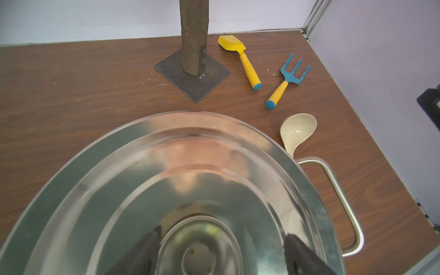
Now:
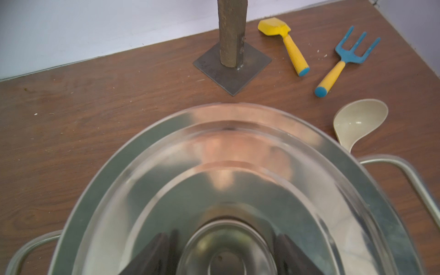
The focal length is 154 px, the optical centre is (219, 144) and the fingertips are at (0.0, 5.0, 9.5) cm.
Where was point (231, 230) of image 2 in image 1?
[201, 224]
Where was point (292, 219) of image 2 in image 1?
[251, 210]
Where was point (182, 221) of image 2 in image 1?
[154, 223]
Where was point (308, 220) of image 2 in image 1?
[262, 210]
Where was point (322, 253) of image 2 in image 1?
[273, 234]
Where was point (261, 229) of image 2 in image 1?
[226, 220]
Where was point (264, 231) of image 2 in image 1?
[228, 222]
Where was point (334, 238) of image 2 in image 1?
[281, 221]
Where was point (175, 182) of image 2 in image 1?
[146, 185]
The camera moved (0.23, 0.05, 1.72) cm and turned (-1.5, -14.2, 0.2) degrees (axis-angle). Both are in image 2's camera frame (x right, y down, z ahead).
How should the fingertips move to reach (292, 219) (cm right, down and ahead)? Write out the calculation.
Match in image 1: (251, 210)
Lens distortion: small
Without the rotation = (251, 210) rotated by (1.5, 14.2, -0.2) degrees = (294, 211)
Disparity in y = 211 - 219 = -8 px, too small to triangulate
Depth by eye ≈ 11.1 cm
Right of the camera ≈ 5.3 cm
Down from the camera ≈ 5.1 cm
From the fingertips = (right, down, depth) - fingertips = (5.3, 5.1, 11.1) - (0.0, 5.0, 9.5) = (5.3, 0.1, 1.6) cm
Would the fingertips close on that exact spot? no
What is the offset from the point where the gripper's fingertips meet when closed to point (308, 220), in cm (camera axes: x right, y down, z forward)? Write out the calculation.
Match in image 1: (262, 210)
Lens distortion: small
Without the rotation = (262, 210) rotated by (1.5, 14.2, -0.2) degrees = (307, 212)
Disparity in y = 212 - 220 = -8 px, too small to triangulate
Depth by eye ≈ 11.0 cm
Right of the camera ≈ 6.3 cm
Down from the camera ≈ 5.1 cm
From the fingertips = (right, down, depth) - fingertips = (6.3, 5.1, 11.0) - (0.0, 5.0, 9.5) = (6.3, 0.1, 1.5) cm
Would the fingertips close on that exact spot? no
